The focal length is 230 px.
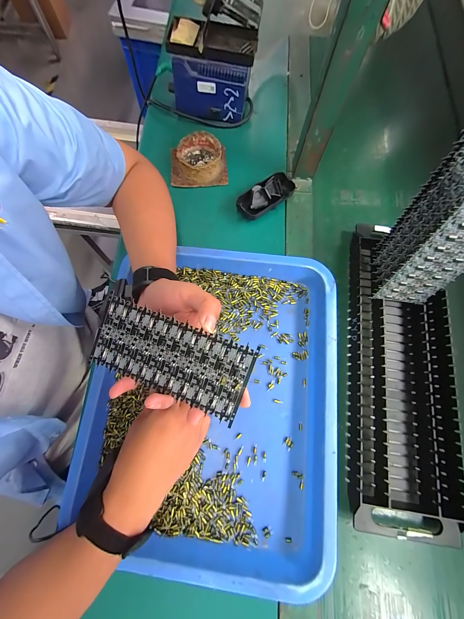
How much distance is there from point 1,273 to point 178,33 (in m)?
0.507

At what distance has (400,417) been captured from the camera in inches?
13.87

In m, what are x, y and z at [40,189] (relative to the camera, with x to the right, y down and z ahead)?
(-0.223, -0.137, 0.264)

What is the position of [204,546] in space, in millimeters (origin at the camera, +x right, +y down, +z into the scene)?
(-35, 307, 274)

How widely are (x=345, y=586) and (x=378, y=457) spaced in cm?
16.6

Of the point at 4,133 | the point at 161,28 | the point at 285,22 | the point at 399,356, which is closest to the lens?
the point at 4,133

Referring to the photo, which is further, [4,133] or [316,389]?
[316,389]

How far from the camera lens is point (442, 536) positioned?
11.50 inches

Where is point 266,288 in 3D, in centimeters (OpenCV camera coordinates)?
(5.8, -3.2, 39.7)

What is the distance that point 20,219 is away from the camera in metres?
0.233

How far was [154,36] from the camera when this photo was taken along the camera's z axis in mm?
1093

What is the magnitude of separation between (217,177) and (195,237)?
0.406 feet

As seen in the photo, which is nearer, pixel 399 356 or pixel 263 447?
pixel 263 447

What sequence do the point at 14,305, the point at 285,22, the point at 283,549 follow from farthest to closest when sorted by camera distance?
the point at 285,22 > the point at 283,549 > the point at 14,305

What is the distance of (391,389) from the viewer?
1.198 feet

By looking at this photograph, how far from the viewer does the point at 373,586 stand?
284mm

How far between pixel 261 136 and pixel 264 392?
53.3 cm

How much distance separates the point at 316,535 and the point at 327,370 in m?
0.212

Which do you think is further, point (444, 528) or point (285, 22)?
point (285, 22)

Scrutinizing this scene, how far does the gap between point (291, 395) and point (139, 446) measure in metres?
0.220

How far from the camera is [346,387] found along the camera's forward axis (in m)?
0.369

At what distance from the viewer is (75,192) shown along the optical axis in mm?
292

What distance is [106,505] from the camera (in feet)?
0.684
